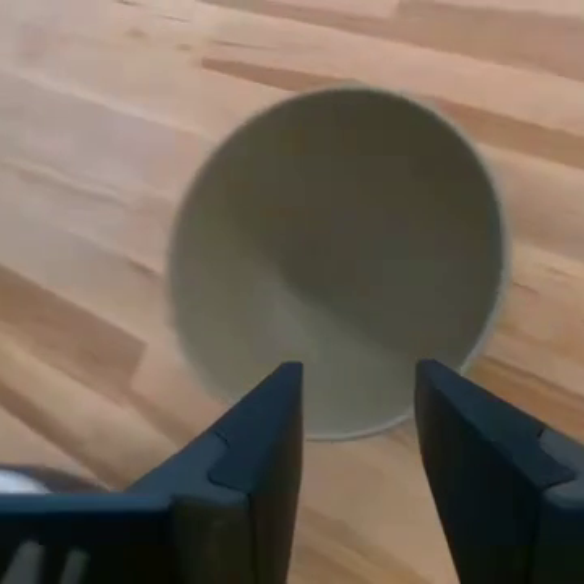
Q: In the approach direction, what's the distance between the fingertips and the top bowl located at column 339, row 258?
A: 0.185 metres
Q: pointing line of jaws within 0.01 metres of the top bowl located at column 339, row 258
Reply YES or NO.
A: NO
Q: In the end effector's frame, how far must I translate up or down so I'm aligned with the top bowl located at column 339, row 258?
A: down: 0.029 metres
